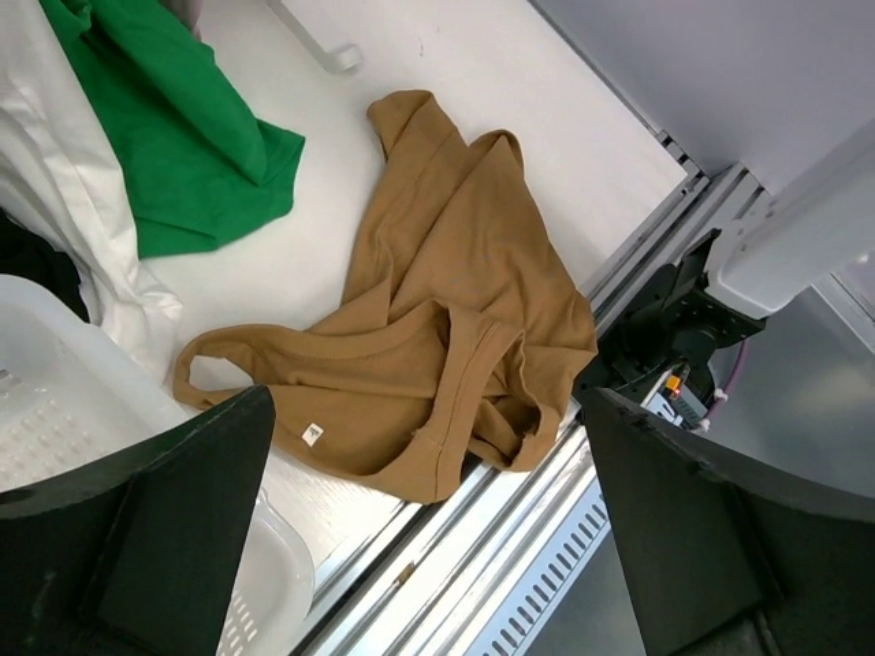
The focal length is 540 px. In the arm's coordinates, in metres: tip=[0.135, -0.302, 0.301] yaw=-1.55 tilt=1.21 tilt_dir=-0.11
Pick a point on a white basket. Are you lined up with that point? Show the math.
White basket: pixel (77, 402)
Where the gripper would land if lowered vertically: (317, 469)
Error right in the picture ≈ -0.168 m
Error up in the picture ≈ 0.041 m
Picture right, in the arm's axes = (cos(yaw), sin(yaw)) = (cos(-1.55), sin(-1.55)) = (0.021, -1.000)
Picture up, in the arm's axes = (-sin(yaw), cos(yaw)) = (1.000, 0.021)
Move = error right * picture right + error up * picture up = -0.168 * (0.021, -1.000) + 0.041 * (1.000, 0.021) = (0.037, 0.169) m
Target = tip + move = (0.135, -0.302) + (0.037, 0.169) = (0.172, -0.133) m
Distance to move = sqrt(0.037^2 + 0.169^2) = 0.173 m
Lined up (within 0.02 m)? 0.173 >= 0.02, so no
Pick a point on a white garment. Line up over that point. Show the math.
White garment: pixel (62, 183)
Where the gripper would land if lowered vertically: (317, 469)
Error right in the picture ≈ -0.181 m
Error up in the picture ≈ 0.166 m
Picture right, in the arm's axes = (cos(yaw), sin(yaw)) = (cos(-1.55), sin(-1.55)) = (0.021, -1.000)
Picture up, in the arm's axes = (-sin(yaw), cos(yaw)) = (1.000, 0.021)
Move = error right * picture right + error up * picture up = -0.181 * (0.021, -1.000) + 0.166 * (1.000, 0.021) = (0.162, 0.184) m
Target = tip + move = (0.135, -0.302) + (0.162, 0.184) = (0.297, -0.118) m
Distance to move = sqrt(0.162^2 + 0.184^2) = 0.245 m
Already lined up (within 0.02 m)? 0.245 >= 0.02, so no
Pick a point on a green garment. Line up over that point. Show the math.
Green garment: pixel (211, 171)
Where the gripper would land if lowered vertically: (317, 469)
Error right in the picture ≈ -0.105 m
Error up in the picture ≈ 0.237 m
Picture right, in the arm's axes = (cos(yaw), sin(yaw)) = (cos(-1.55), sin(-1.55)) = (0.021, -1.000)
Picture up, in the arm's axes = (-sin(yaw), cos(yaw)) = (1.000, 0.021)
Move = error right * picture right + error up * picture up = -0.105 * (0.021, -1.000) + 0.237 * (1.000, 0.021) = (0.235, 0.110) m
Target = tip + move = (0.135, -0.302) + (0.235, 0.110) = (0.370, -0.192) m
Distance to move = sqrt(0.235^2 + 0.110^2) = 0.259 m
Already lined up (within 0.02 m)? 0.259 >= 0.02, so no
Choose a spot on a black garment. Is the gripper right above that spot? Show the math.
Black garment: pixel (29, 258)
Where the gripper would land if lowered vertically: (317, 469)
Error right in the picture ≈ -0.194 m
Error up in the picture ≈ 0.118 m
Picture right, in the arm's axes = (cos(yaw), sin(yaw)) = (cos(-1.55), sin(-1.55)) = (0.021, -1.000)
Picture up, in the arm's axes = (-sin(yaw), cos(yaw)) = (1.000, 0.021)
Move = error right * picture right + error up * picture up = -0.194 * (0.021, -1.000) + 0.118 * (1.000, 0.021) = (0.114, 0.196) m
Target = tip + move = (0.135, -0.302) + (0.114, 0.196) = (0.249, -0.106) m
Distance to move = sqrt(0.114^2 + 0.196^2) = 0.227 m
Lined up (within 0.02 m)? 0.227 >= 0.02, so no
